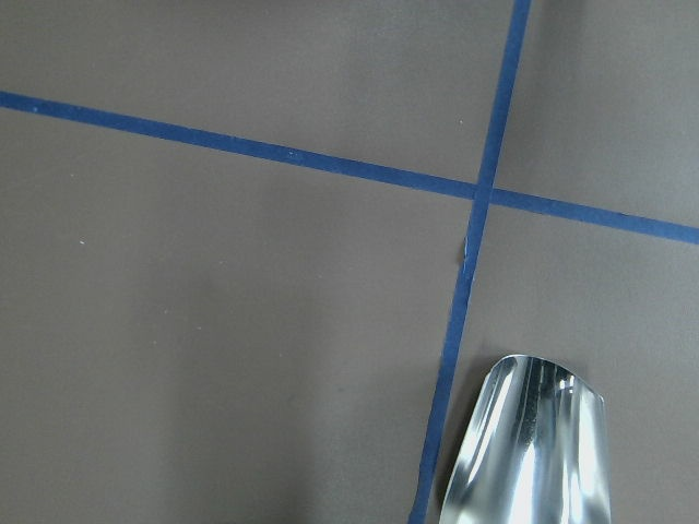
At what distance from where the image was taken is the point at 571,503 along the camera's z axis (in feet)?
0.992

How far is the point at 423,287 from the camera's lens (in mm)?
319

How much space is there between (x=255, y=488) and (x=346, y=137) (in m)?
0.229

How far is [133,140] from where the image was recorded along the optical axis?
31.9cm

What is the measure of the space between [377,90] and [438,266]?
118 millimetres

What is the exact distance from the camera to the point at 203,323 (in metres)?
0.319

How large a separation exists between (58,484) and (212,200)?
20.4 cm

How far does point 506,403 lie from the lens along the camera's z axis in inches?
12.20

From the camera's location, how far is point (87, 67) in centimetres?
31.9

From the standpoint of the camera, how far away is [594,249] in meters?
0.319

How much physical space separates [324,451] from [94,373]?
0.153 metres

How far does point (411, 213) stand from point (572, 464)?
18.1cm

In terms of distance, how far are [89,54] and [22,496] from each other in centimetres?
28.3

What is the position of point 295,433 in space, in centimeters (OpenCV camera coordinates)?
(-3.5, 11.0, 31.9)

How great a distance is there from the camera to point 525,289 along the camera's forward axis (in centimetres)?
31.9

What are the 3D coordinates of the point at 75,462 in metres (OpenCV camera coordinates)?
(-0.173, 0.128, 0.318)

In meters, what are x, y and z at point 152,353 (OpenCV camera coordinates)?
(-0.125, 0.059, 0.319)

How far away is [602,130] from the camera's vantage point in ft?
1.046
